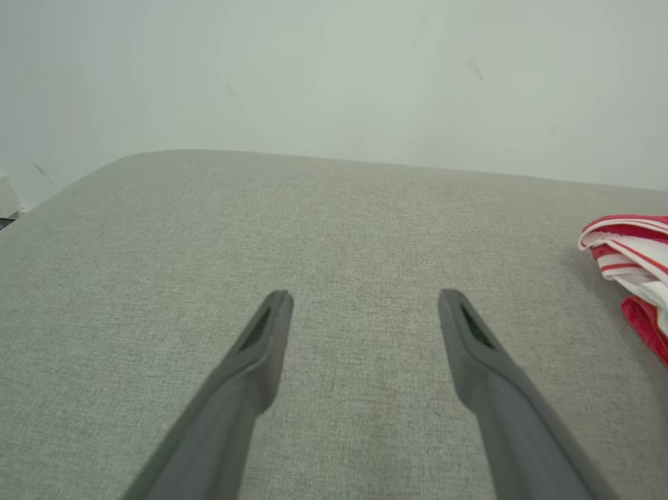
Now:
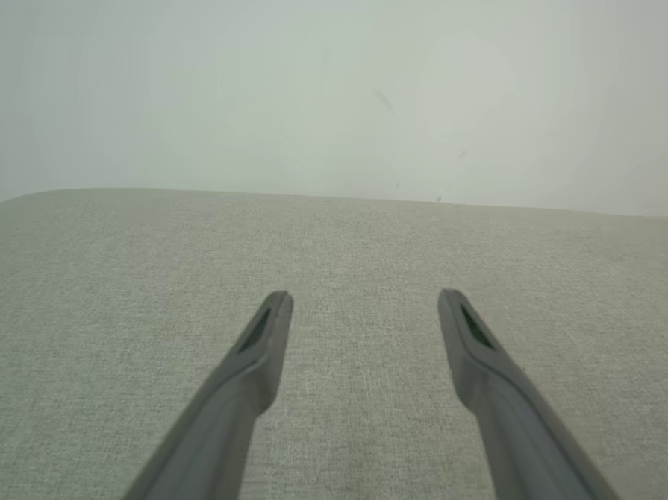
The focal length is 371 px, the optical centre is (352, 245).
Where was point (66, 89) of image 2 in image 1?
[173, 60]
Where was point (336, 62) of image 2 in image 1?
[427, 32]
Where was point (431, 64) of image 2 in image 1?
[527, 33]
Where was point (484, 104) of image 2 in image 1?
[580, 77]
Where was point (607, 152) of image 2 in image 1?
out of view
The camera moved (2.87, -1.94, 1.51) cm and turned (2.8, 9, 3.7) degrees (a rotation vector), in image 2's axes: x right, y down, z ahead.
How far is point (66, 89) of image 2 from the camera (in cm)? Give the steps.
Same point in image 1: (173, 60)
Lens distortion: too large to triangulate
Depth ≈ 58.3 cm
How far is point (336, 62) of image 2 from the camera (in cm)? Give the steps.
Same point in image 1: (427, 32)
Lens distortion: small
Corrected for the turn = (427, 32) rotated by (-2.8, -9, -3.7) degrees = (354, 56)
Parallax in x = 354 − 336 = 18 px
Pixels from centre = 354 − 352 = 2 px
Depth = (focal length × move right − pixels from centre × move ahead) ÷ parallax = (371 × 2.87 − 2 × 1.51) ÷ 18 = (1064.77 − 3.02) ÷ 18 = 1061.75 ÷ 18 = 59.0 cm
